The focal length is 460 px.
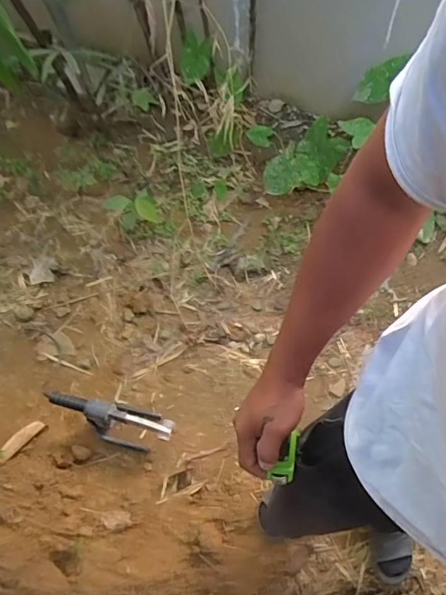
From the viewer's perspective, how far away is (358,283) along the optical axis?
0.44 metres

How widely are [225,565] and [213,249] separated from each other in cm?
96.2

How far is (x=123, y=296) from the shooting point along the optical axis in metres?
1.56

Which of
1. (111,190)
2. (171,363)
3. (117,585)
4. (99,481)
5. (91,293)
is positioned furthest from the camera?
(111,190)

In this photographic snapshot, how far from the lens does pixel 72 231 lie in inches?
68.22

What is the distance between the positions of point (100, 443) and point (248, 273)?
676mm

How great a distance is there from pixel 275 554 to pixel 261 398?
2.734 ft

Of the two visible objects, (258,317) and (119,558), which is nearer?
(119,558)

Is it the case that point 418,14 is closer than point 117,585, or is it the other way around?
point 117,585

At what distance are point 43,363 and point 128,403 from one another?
308 millimetres

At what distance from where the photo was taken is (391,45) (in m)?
1.65

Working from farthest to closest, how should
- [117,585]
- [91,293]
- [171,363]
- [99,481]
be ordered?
[91,293], [171,363], [99,481], [117,585]

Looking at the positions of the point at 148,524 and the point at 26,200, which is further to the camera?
the point at 26,200

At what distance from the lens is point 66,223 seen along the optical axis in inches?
68.90

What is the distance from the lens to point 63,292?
1.60 m

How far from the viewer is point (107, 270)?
1.62 m

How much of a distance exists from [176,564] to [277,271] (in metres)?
0.90

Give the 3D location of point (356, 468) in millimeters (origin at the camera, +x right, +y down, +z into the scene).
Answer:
(144, 185, 467)

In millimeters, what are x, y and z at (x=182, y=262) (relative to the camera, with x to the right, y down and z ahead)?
(-123, -108, 1591)

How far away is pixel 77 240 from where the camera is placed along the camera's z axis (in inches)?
67.44

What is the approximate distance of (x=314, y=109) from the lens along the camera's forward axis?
6.572 feet

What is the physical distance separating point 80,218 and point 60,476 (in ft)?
2.93

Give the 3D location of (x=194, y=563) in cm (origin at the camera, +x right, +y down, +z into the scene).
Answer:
(-6.4, 65.2, 109.7)
